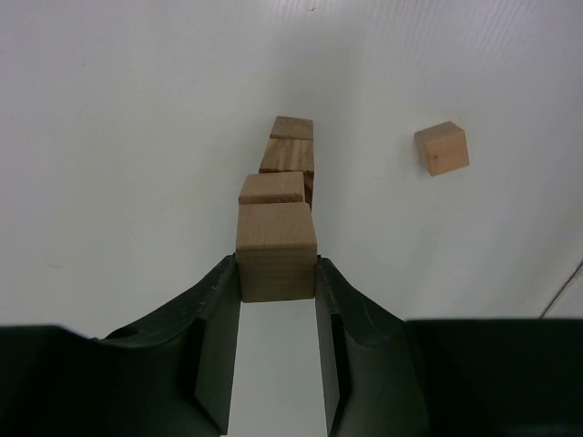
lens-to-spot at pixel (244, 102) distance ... 0.287 metres
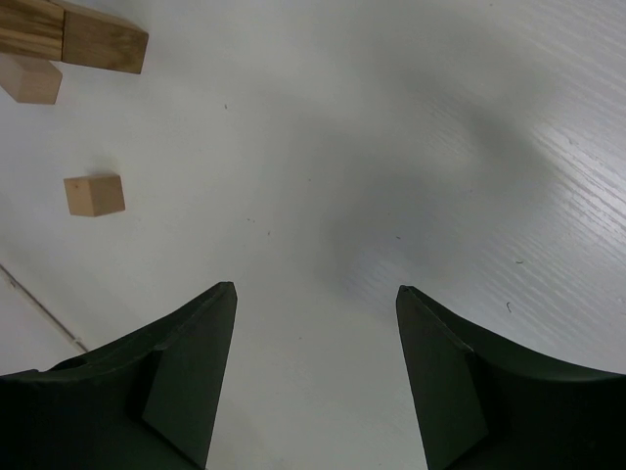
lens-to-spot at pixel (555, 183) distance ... 0.195 metres
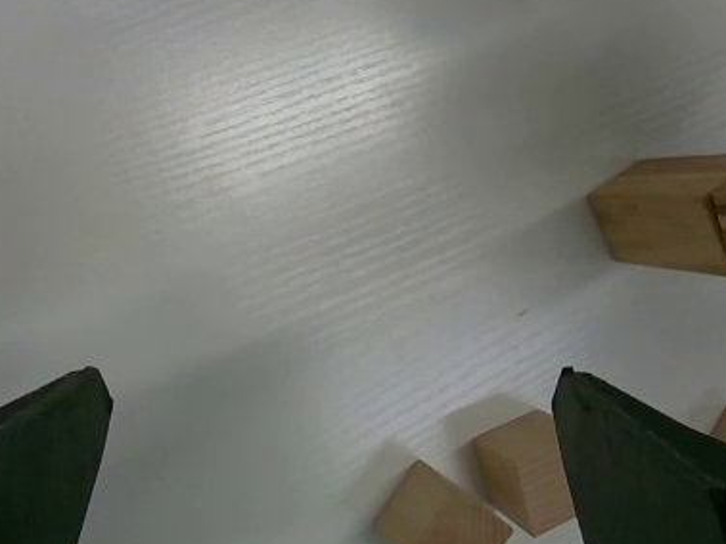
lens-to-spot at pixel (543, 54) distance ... 0.270 metres
